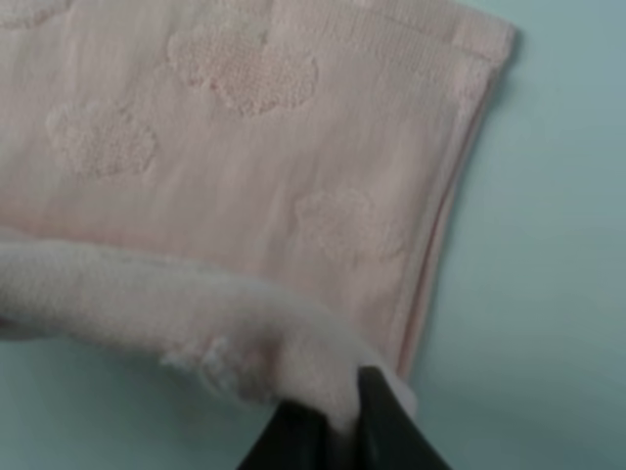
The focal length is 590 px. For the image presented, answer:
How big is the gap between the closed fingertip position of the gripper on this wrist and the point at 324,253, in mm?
88

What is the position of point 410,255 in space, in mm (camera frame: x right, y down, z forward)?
(34, 5, 206)

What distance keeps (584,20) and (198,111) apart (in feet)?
0.467

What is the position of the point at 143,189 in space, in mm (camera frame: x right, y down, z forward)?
(-58, -17, 204)

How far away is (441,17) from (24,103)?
5.87 inches

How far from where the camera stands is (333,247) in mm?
204

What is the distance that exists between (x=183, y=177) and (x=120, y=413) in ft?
0.356

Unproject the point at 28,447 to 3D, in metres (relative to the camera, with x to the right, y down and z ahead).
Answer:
(-0.042, 0.031, 0.088)

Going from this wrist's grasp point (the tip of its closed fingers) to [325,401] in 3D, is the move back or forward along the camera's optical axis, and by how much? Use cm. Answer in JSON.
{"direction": "back", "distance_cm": 2.5}

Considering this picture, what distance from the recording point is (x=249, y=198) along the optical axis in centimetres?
20.5

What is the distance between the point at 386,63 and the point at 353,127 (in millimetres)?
26

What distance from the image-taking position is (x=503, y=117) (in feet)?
0.693

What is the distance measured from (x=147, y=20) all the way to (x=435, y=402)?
0.167 metres

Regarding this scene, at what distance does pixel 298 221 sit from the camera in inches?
8.05

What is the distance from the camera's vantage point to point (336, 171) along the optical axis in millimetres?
206

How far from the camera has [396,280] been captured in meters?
0.203

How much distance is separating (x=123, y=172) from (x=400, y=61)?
0.105m

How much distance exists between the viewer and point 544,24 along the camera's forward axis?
214mm

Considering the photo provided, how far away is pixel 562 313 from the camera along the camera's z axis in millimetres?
206

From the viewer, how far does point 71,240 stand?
20.1 cm

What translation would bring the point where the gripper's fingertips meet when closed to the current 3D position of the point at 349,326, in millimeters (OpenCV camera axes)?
(8, -2, 77)

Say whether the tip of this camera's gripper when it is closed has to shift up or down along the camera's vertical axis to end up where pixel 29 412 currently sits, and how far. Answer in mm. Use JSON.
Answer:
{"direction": "down", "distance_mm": 26}
